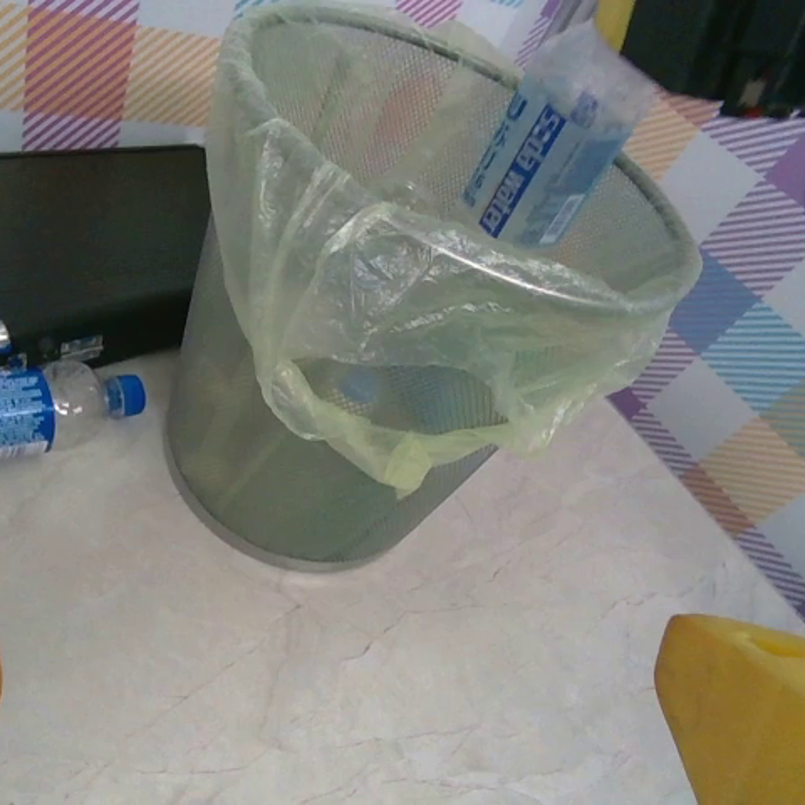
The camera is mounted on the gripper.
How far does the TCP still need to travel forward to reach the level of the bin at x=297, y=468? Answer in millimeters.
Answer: About 249 millimeters
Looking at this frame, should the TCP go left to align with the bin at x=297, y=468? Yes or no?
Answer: Yes
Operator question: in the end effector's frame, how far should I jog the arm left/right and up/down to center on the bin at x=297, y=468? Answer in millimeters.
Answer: Left 13 millimeters, down 122 millimeters
